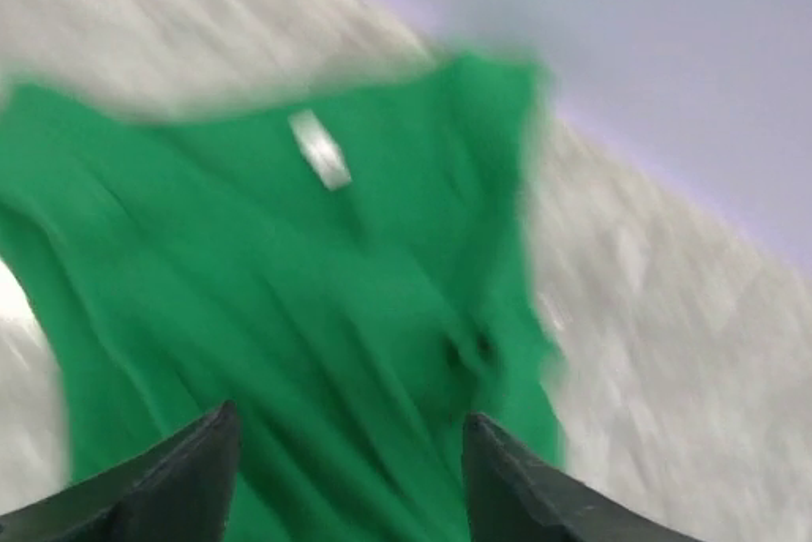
(1) How much approach distance remains between the fingertips and the green cloth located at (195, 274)? I need it in cm. Just the number.
Solution: 9.4
(2) Determine the left-right offset of the green cloth from the fingertips. I need it in cm. Just the number. Use signs: + is right.
Solution: -6.5
